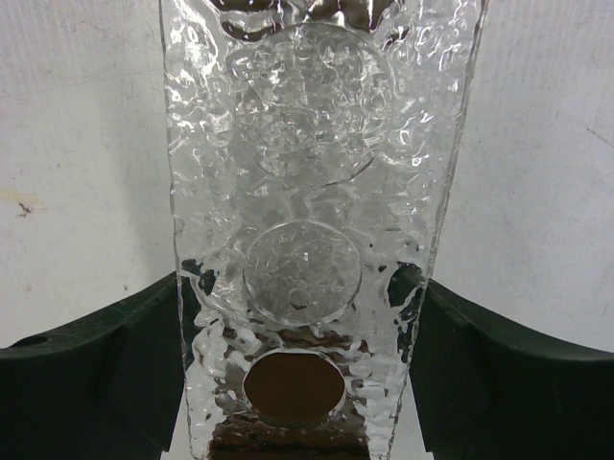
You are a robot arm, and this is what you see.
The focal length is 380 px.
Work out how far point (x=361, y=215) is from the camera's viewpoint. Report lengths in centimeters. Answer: approximately 11 cm
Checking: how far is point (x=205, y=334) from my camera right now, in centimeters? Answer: approximately 12 cm
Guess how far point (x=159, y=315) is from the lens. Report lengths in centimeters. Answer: approximately 10 cm
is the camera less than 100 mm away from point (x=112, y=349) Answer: yes
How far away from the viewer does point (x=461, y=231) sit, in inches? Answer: approximately 7 in
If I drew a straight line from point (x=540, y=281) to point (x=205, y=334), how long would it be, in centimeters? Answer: approximately 17 cm
